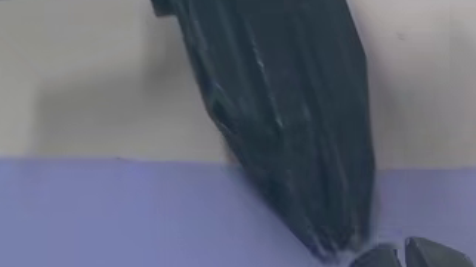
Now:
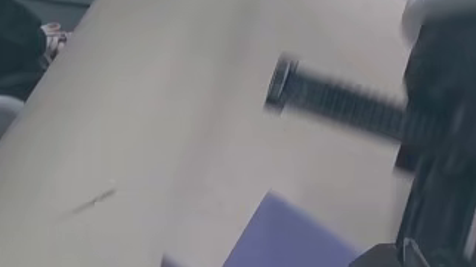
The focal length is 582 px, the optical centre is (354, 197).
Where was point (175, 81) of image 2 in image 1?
out of view
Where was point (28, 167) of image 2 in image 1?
out of view
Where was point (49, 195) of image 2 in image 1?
out of view
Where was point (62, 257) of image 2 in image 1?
out of view
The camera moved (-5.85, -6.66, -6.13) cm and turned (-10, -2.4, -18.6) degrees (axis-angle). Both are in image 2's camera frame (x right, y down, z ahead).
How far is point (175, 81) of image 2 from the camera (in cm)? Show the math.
In image 1: out of view, so can't triangulate
Depth by eye ≈ 23.6 cm
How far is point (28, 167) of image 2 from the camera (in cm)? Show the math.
In image 1: out of view, so can't triangulate
Depth by eye ≈ 20.6 cm
